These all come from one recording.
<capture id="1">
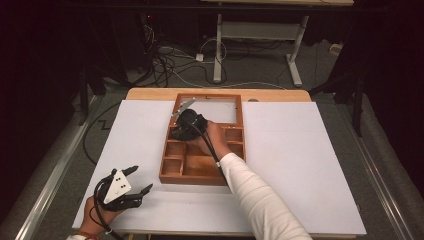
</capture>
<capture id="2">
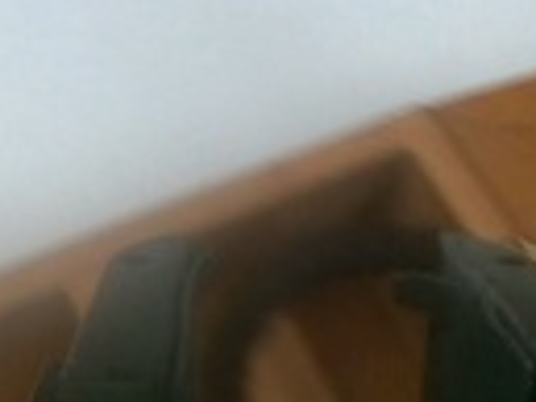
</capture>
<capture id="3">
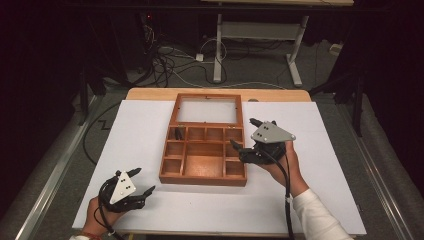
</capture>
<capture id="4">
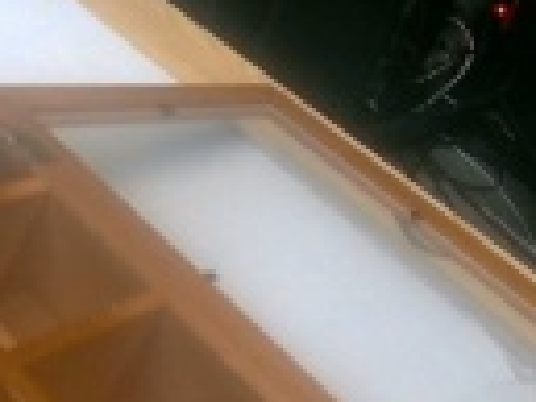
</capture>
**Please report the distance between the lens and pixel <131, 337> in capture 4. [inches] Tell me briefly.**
Estimated at 11.0 inches.

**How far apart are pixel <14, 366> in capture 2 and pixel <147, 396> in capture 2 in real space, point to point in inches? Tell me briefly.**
That's roughly 3.2 inches.

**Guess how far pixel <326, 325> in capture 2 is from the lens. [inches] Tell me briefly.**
Estimated at 6.5 inches.

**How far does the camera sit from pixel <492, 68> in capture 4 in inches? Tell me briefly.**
Estimated at 81.6 inches.

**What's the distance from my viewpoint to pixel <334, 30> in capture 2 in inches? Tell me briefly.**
9.2 inches or so.

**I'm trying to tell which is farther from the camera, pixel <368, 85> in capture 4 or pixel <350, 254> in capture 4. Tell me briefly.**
Pixel <368, 85> in capture 4 is farther.

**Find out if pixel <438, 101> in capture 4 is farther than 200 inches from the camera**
No.

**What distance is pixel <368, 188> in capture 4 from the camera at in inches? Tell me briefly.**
17.7 inches from the camera.

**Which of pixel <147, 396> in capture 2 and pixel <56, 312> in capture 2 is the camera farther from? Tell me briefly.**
Pixel <56, 312> in capture 2, by depth.

